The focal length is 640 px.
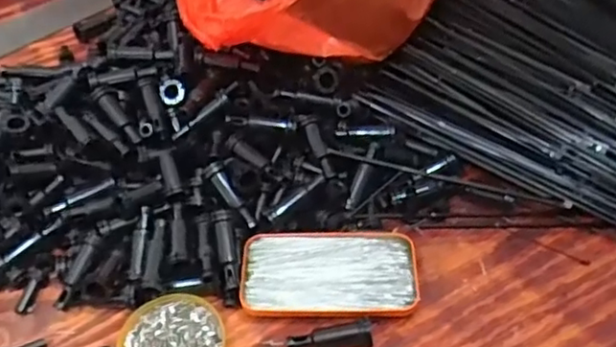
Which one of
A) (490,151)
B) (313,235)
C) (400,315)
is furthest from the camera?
(490,151)

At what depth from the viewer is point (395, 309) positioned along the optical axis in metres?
0.510

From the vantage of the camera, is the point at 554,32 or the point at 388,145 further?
the point at 554,32

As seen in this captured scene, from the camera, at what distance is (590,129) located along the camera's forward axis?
59.5 centimetres

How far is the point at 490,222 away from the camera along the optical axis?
58.1cm

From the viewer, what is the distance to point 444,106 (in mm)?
657

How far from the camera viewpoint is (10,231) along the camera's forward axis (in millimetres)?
552

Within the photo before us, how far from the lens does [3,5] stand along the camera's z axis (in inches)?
35.84

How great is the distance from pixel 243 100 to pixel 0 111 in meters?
0.238

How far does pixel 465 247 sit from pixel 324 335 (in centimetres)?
15.6

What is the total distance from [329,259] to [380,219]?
66 millimetres

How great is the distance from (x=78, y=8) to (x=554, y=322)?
70.0 centimetres

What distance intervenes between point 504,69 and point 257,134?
10.35 inches

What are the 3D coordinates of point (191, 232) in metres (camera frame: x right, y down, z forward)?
(-0.103, 0.052, 0.557)

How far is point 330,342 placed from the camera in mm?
500

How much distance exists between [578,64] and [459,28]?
128 mm

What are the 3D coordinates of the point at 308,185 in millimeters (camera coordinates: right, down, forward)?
(1, 11, 575)

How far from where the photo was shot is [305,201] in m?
0.568

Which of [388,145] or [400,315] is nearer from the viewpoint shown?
[400,315]

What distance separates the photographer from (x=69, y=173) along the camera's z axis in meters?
0.589

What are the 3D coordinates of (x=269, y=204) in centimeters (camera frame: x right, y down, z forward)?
(-3.5, 2.8, 57.3)

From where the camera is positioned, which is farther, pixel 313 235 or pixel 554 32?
pixel 554 32

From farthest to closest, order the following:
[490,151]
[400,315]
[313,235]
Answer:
[490,151] → [313,235] → [400,315]
